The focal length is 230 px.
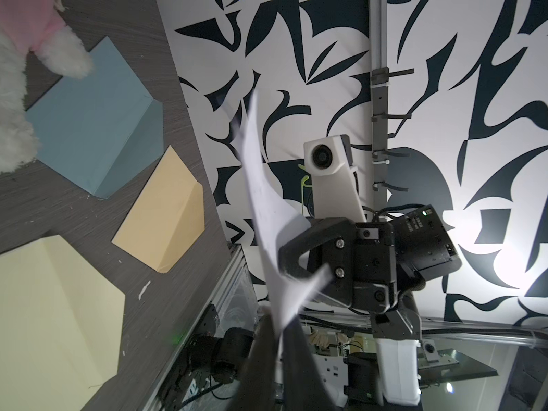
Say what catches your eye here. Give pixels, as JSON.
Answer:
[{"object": "paper", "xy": [262, 199]}]

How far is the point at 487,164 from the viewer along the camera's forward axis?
500 millimetres

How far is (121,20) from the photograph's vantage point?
1.292 ft

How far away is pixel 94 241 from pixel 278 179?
1.392 ft

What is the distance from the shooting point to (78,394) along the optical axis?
31.7cm

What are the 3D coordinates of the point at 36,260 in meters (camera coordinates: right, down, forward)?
(-0.282, 0.060, 0.277)

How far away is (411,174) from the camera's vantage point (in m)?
0.549

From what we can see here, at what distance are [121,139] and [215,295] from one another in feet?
1.399

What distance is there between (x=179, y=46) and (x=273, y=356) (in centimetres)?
67.3

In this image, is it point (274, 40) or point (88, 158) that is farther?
point (274, 40)

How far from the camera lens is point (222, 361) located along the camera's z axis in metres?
0.466

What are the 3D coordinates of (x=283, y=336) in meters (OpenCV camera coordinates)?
(0.003, 0.042, 0.081)

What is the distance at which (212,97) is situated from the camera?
59.0 centimetres

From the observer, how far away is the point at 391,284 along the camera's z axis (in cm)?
18.0

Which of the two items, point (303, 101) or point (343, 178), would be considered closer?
point (343, 178)

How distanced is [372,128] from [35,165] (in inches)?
23.06

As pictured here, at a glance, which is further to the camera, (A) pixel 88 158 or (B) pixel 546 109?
(B) pixel 546 109

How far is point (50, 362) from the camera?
288 mm
